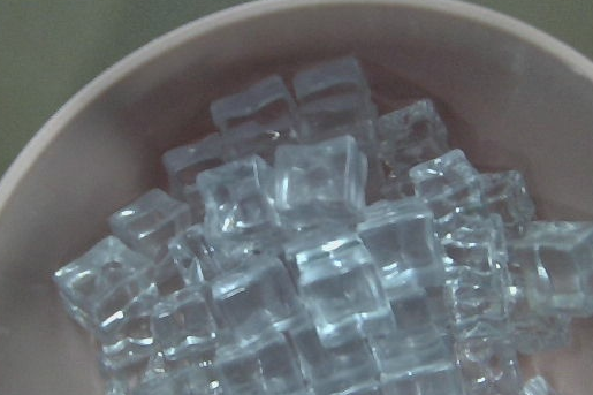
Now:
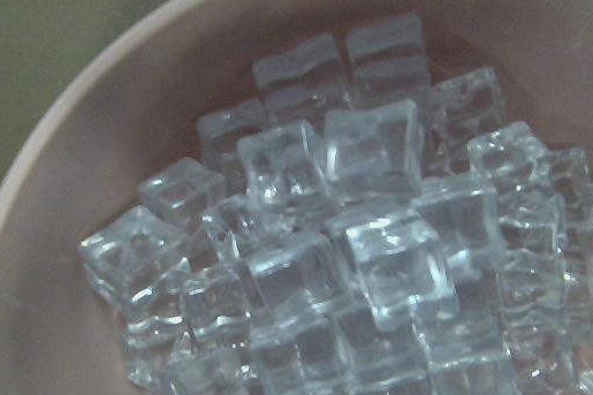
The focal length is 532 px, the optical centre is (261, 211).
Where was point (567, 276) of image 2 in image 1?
[513, 289]
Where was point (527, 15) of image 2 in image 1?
[450, 57]
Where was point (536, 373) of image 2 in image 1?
[482, 381]
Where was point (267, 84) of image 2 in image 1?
[224, 122]
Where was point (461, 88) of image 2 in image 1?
[404, 118]
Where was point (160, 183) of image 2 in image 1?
[130, 214]
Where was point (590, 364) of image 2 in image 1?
[540, 370]
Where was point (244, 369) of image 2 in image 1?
[214, 385]
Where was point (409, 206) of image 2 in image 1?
[355, 230]
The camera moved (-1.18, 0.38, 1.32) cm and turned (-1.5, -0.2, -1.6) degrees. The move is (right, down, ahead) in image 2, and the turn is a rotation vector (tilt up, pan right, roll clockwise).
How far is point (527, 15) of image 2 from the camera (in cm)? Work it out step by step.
Match in image 1: (450, 57)
Lens distortion: small
Without the rotation = (450, 57) rotated by (1.5, 0.2, 1.6) degrees = (458, 47)
Shift in x = 458 − 527 = -69 px
Pixels from centre = 458 − 261 = 197 px
Depth = (focal length × move right − pixels from centre × move ahead) ÷ shift = (532 × (-1.18) − 197 × 1.32) ÷ (-69) = (-627.76 − 260.04) ÷ (-69) = -887.8 ÷ (-69) = 12.9 cm
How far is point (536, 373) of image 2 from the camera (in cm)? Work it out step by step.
Match in image 1: (482, 381)
Lens distortion: small
Without the rotation = (482, 381) rotated by (1.5, 0.2, 1.6) degrees = (478, 372)
Shift in x = 478 − 536 = -58 px
Pixels from centre = 478 − 261 = 217 px
Depth = (focal length × move right − pixels from centre × move ahead) ÷ shift = (532 × (-1.18) − 217 × 1.32) ÷ (-58) = (-627.76 − 286.44) ÷ (-58) = -914.2 ÷ (-58) = 15.8 cm
